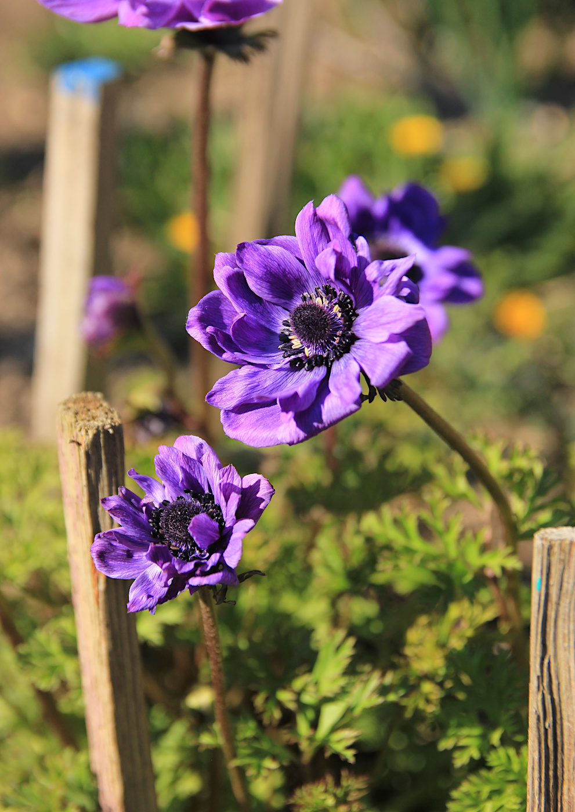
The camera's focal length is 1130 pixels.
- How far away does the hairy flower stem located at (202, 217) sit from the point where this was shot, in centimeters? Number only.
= 51.4
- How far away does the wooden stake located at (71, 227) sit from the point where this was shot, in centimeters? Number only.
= 61.6
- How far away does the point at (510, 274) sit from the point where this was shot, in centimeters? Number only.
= 89.1
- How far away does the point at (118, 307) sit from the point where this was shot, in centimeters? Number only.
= 53.6
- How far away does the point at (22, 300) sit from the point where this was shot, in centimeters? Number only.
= 89.4
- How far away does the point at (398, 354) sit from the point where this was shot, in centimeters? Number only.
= 34.5
